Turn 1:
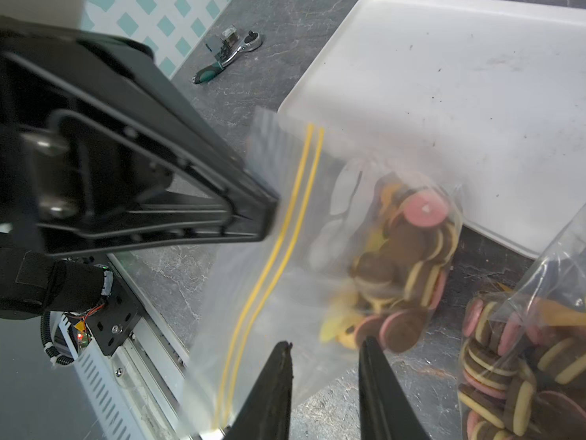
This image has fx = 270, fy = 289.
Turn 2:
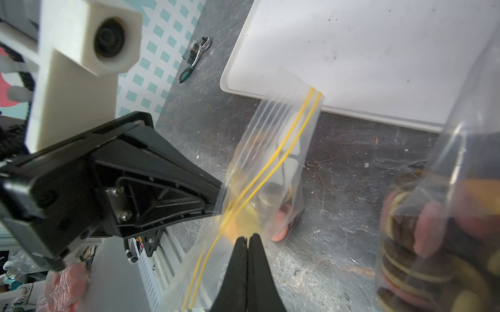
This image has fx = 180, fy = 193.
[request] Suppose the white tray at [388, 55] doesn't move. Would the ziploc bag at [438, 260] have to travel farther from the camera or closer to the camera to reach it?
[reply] Farther.
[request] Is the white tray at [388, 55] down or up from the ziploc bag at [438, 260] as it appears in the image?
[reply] Up.
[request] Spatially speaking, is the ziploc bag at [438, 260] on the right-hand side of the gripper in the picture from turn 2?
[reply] Yes.
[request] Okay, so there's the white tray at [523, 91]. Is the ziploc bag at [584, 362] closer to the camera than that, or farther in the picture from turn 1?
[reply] Closer.
